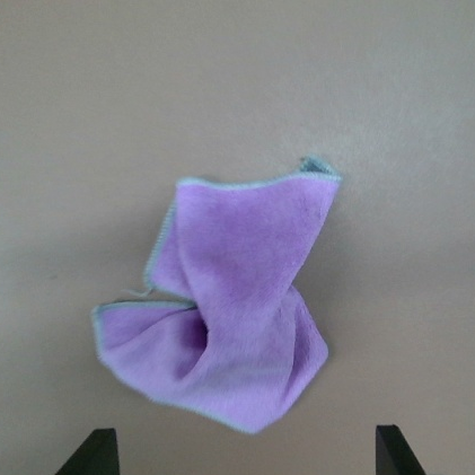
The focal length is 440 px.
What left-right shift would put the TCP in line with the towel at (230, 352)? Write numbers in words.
Left two centimetres
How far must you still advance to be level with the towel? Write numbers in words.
Fifteen centimetres
